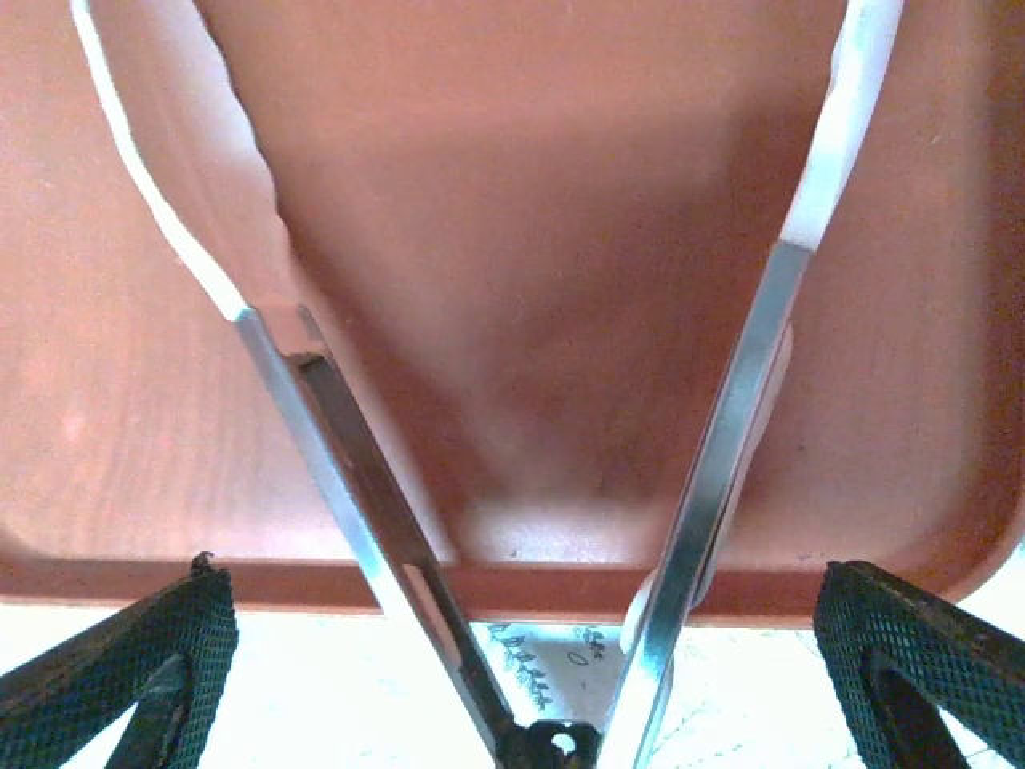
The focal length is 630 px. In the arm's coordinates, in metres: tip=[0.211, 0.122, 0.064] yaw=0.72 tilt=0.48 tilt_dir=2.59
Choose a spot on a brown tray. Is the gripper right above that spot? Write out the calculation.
Brown tray: pixel (535, 193)
Spot straight below the gripper: (559, 524)
Error right in the picture ≈ -0.004 m
Error up in the picture ≈ 0.076 m
Picture right, in the arm's axes = (cos(yaw), sin(yaw)) = (cos(0.72), sin(0.72)) = (0.752, 0.659)
Picture up, in the arm's axes = (-sin(yaw), cos(yaw)) = (-0.659, 0.752)
Move = error right × picture right + error up × picture up = -0.004 × (0.752, 0.659) + 0.076 × (-0.659, 0.752) = (-0.053, 0.055) m
New position = tip + move = (0.211, 0.122) + (-0.053, 0.055) = (0.158, 0.177) m
Distance to move = √((-0.053)² + 0.055²) = 0.076 m
Lined up (within 0.02 m)? 0.076 ≥ 0.02, so no
